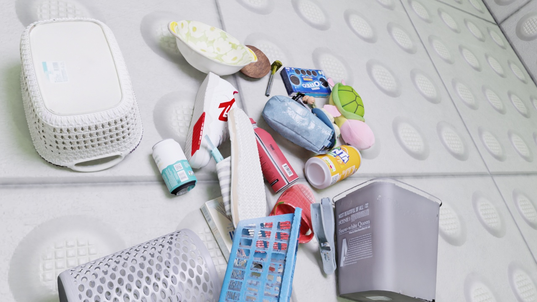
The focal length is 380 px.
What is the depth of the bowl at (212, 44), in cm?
90.1
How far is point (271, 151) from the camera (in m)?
0.829
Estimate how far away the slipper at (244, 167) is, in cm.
76.0
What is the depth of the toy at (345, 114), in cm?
106.2
